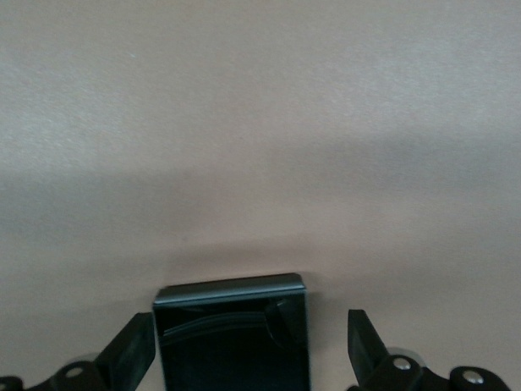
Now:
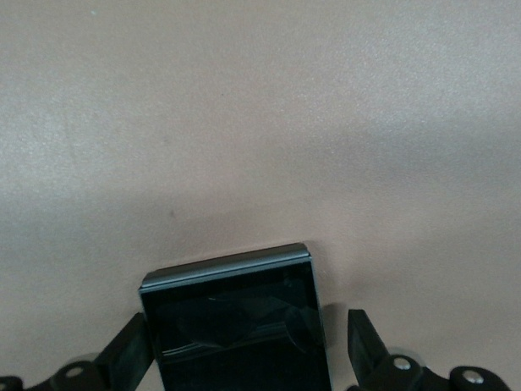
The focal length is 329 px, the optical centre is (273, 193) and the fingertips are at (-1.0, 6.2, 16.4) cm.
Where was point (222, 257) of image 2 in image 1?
[226, 280]
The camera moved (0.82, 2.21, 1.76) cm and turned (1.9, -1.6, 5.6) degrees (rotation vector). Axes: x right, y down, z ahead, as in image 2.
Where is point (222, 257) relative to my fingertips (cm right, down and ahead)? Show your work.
Same point in image 1: (226, 280)
Lens distortion: small
Corrected for the turn = (226, 280) rotated by (-1.9, 1.6, -5.6) degrees = (244, 295)
Parallax in y = 295 - 257 = 38 px
Pixels from centre = 295 - 193 = 102 px
Depth = (focal length * move down - pixels from centre * move ahead) / parallax = (329 * 2.21 - 102 * 1.76) / 38 = (727.09 - 179.52) / 38 = 547.57 / 38 = 14.4 cm
Right of the camera = (x - centre x) * depth / focal length = (222 - 273) * 14.4 / 329 = -2.2 cm
Down from the camera = (y - centre y) * depth / focal length = (257 - 193) * 14.4 / 329 = 2.8 cm
From the fingertips = (right, down, depth) - fingertips = (-2.2, 2.8, 14.4) - (-1.0, 6.2, 16.4) = (-1.2, -3.4, -2.0) cm
Between the fingers? no
